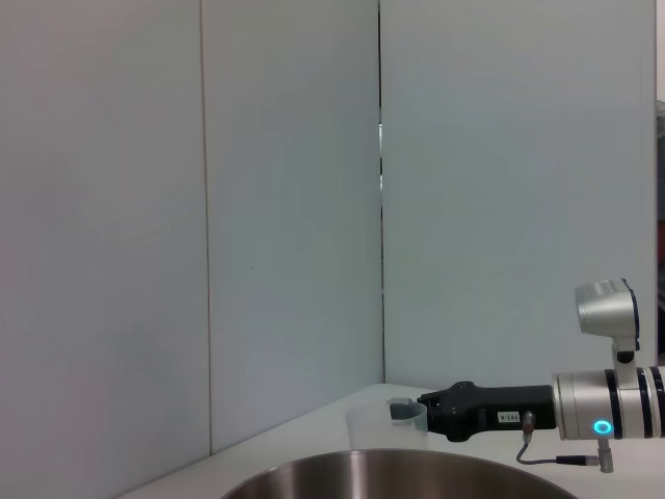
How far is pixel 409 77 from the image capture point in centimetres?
102.3

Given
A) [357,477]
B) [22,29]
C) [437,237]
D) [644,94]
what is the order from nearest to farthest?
[357,477], [22,29], [644,94], [437,237]

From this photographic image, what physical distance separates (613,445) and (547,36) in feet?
1.808

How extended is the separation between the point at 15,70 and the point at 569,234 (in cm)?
71.0

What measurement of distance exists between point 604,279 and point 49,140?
705mm

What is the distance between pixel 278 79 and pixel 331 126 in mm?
133

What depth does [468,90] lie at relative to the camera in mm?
967

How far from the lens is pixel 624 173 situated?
0.849 meters

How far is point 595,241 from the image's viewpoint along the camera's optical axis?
0.872 meters

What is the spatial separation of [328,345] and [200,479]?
320 millimetres

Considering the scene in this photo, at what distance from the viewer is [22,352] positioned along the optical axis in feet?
1.742

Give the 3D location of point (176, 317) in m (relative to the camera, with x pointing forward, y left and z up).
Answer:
(0.675, 0.159, -0.070)

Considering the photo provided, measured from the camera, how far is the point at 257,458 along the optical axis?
0.696 meters

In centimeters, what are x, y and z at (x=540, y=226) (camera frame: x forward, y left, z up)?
(91.2, -30.8, 3.7)

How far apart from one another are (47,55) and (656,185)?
0.742 meters

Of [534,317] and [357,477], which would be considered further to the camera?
[534,317]

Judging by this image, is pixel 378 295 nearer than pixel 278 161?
No

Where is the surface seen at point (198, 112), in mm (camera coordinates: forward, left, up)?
(702, 140, 154)

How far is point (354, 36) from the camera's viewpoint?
98.7 cm

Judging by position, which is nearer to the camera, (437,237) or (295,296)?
(295,296)

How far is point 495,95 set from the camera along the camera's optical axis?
944 millimetres

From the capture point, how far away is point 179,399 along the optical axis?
2.223ft

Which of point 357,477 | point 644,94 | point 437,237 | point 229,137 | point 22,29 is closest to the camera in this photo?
point 357,477
